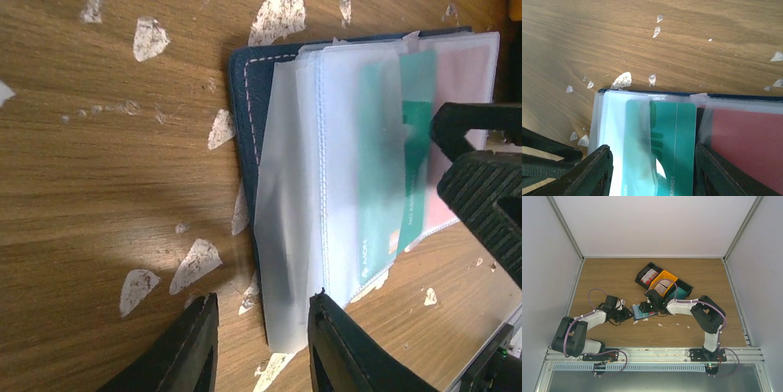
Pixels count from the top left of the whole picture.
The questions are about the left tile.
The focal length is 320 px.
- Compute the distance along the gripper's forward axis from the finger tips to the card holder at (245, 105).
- 0.016 m
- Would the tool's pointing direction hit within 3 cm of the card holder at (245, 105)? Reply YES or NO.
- NO
